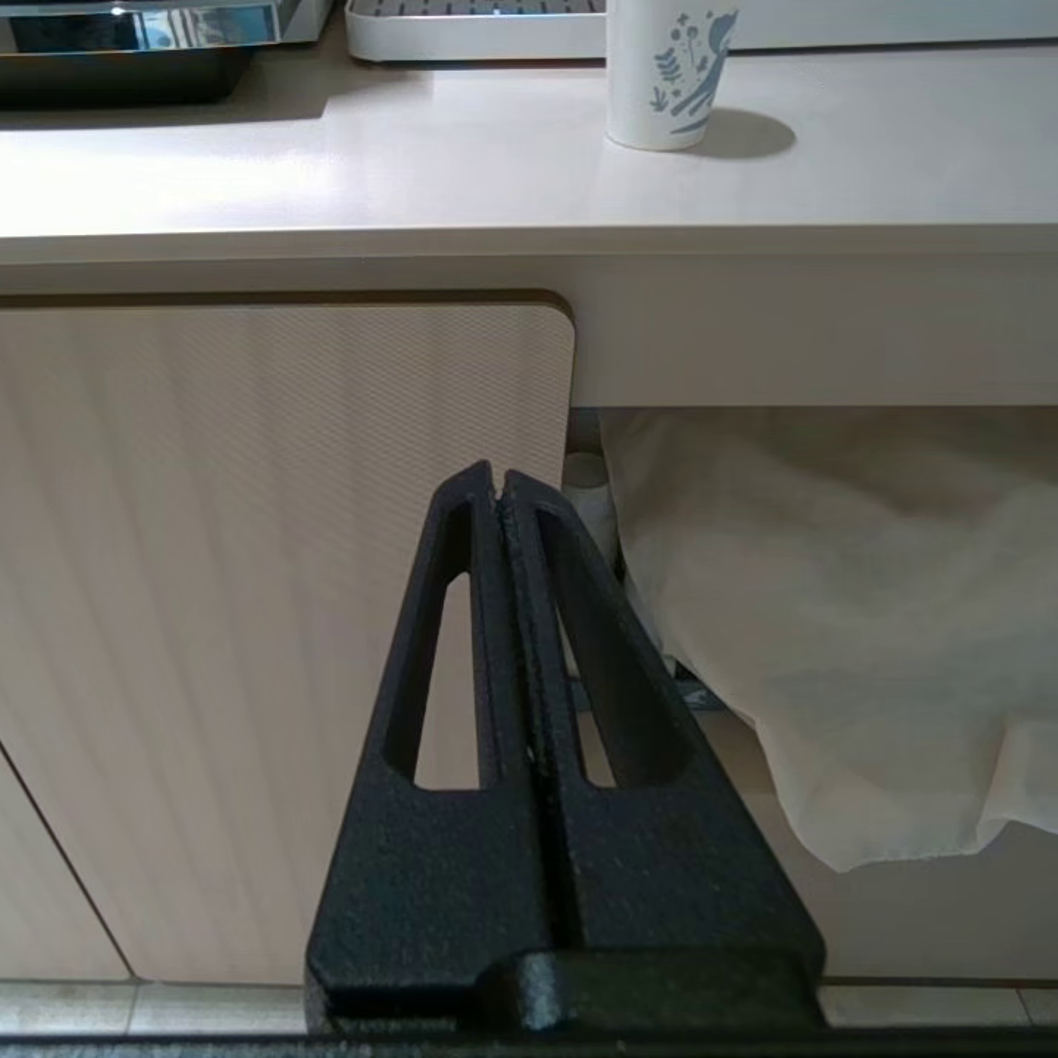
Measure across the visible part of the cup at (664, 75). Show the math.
Real span: about 5.5 cm
Endpoints: (607, 75), (720, 75)
Span in the image = 720 - 607 = 113 px
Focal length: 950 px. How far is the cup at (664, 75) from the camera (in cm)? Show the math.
Distance from the camera = focal length * real span / span in the image = 950 * 5.5 / 113 = 46.2 cm
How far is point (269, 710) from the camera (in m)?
0.67
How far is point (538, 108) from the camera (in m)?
0.54
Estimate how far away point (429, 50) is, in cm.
58.6
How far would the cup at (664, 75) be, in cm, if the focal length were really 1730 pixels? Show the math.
Distance from the camera = focal length * real span / span in the image = 1730 * 5.5 / 113 = 84.2 cm
